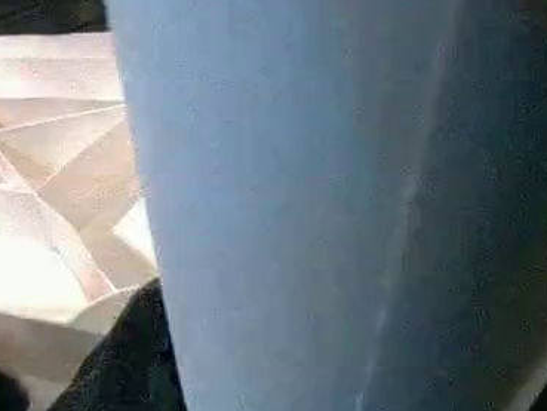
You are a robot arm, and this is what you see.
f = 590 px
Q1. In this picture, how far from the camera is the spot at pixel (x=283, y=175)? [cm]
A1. roughly 4.5 cm

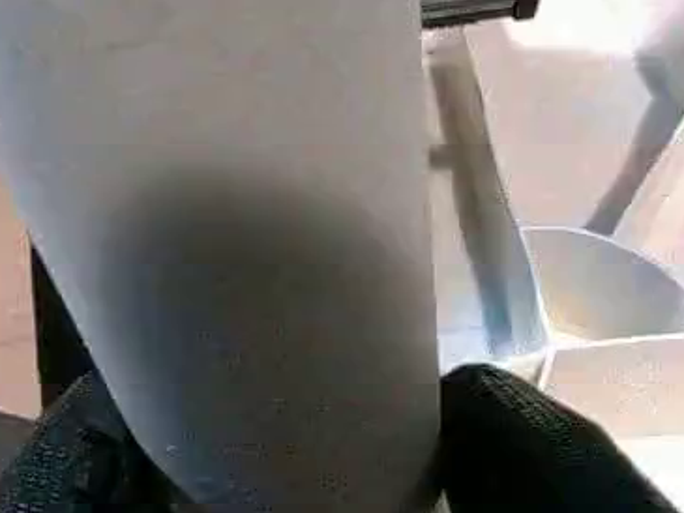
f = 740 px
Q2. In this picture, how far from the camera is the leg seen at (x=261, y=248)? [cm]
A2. roughly 6.2 cm

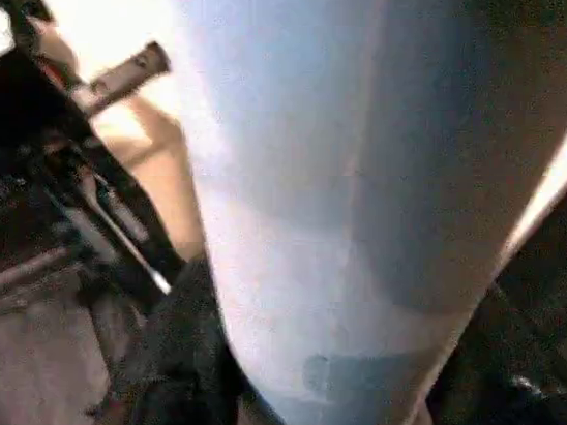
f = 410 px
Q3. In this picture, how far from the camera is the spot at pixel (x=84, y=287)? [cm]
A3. roughly 21.8 cm

